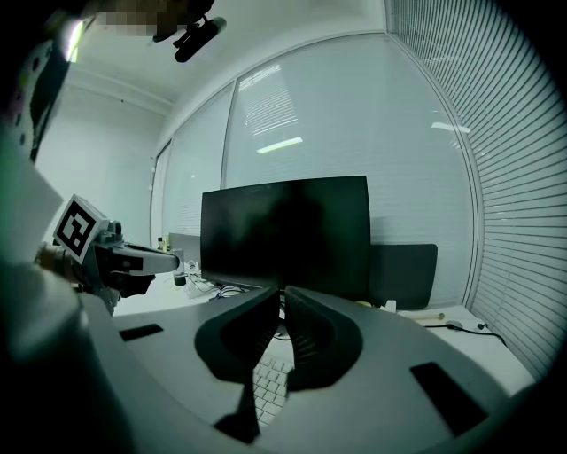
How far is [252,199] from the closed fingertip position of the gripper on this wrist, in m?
0.395

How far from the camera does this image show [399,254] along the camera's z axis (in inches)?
14.80

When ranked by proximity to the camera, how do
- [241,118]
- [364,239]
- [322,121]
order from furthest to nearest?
[241,118] > [322,121] > [364,239]

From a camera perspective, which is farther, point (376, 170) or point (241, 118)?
point (241, 118)

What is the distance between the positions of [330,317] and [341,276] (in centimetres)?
36.0

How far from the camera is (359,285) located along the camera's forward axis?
35.4 cm

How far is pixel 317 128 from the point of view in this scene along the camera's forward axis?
21.44 inches

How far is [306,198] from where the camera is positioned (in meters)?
0.408

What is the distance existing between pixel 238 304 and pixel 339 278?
14.94 inches

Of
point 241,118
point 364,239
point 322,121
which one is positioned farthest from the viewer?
point 241,118

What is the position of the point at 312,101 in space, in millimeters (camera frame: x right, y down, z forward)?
(147, -656, 554)

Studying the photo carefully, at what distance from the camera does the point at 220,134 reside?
0.867 m

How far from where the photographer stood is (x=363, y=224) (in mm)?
355

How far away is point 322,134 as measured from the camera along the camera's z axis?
537 mm

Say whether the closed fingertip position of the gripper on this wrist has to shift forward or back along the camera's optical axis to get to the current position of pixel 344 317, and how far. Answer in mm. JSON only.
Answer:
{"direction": "back", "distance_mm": 50}

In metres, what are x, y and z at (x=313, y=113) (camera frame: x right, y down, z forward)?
(0.143, -0.559, 0.552)

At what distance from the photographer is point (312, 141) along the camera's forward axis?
21.96 inches

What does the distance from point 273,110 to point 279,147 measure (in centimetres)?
29.6

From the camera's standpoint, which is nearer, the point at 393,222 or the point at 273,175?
the point at 393,222

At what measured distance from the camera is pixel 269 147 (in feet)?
2.153

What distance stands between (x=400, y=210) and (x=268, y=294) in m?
0.570

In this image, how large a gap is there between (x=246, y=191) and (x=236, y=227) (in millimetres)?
139

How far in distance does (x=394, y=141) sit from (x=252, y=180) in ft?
2.259

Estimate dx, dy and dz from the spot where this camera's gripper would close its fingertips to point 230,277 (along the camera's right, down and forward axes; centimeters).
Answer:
(-20.0, 14.7, 37.0)

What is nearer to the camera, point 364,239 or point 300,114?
point 364,239

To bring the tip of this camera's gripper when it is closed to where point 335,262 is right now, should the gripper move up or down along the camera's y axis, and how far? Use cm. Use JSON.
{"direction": "down", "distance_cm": 6.0}

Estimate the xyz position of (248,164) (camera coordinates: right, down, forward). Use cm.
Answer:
(-20.5, -34.5, 71.1)
